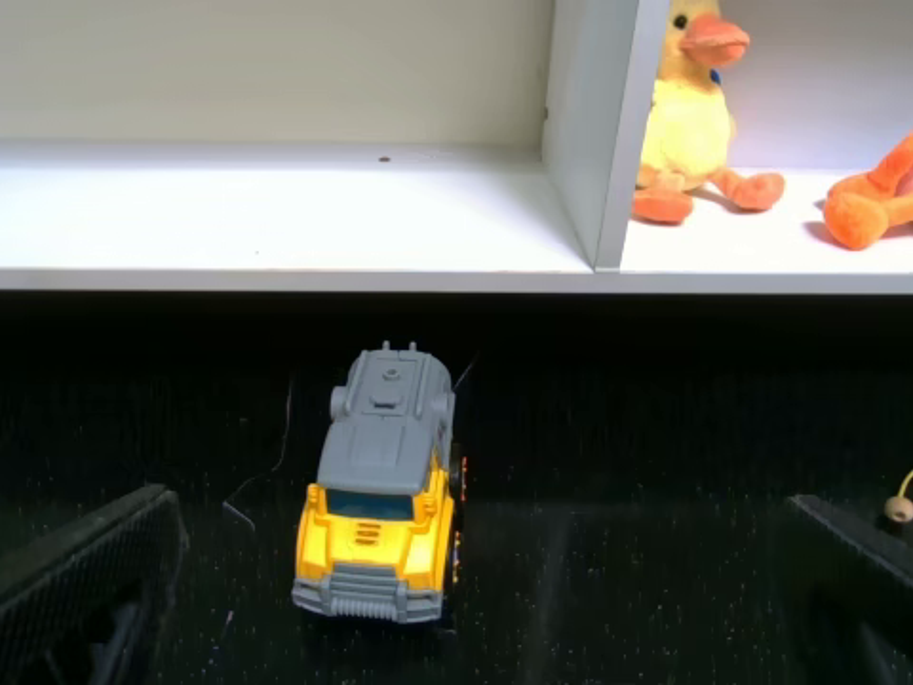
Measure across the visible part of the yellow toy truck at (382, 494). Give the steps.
True span ≈ 10.7 cm
Edges: (370, 618), (397, 351)
Span in the image = √((397 - 370)² + (618 - 351)²) = 268 px
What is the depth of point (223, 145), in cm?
45.2
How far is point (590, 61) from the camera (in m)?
0.305
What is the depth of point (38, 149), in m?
0.435
